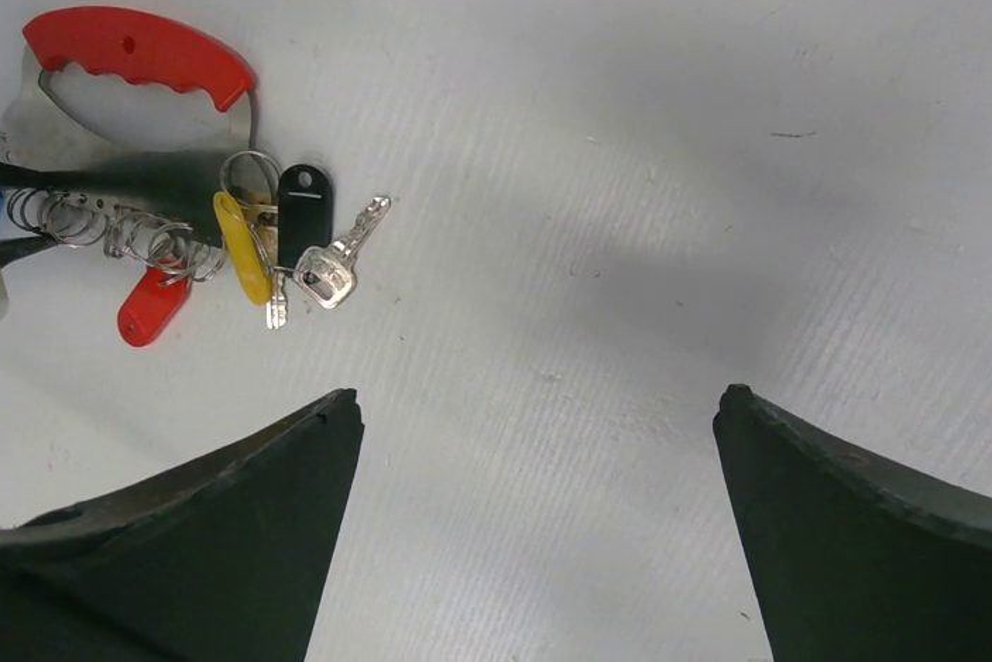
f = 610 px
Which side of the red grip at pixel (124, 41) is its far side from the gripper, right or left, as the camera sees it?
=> Left
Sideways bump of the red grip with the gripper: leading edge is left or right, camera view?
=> Left
